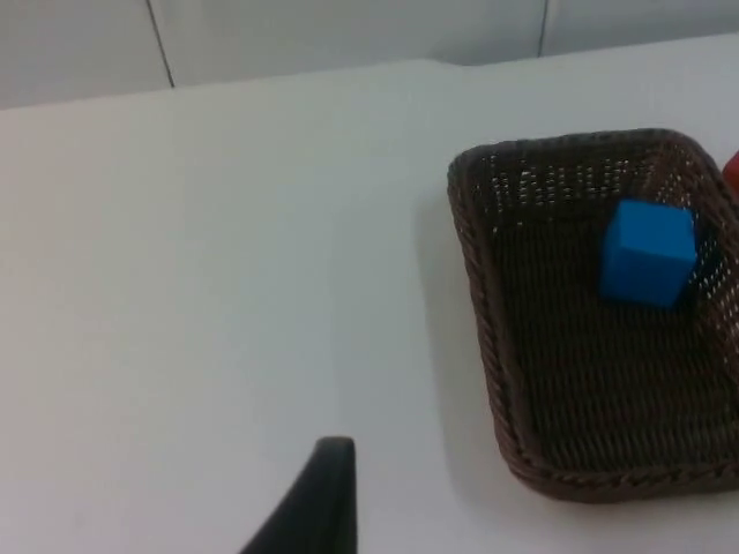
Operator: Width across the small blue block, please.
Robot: 2.5in
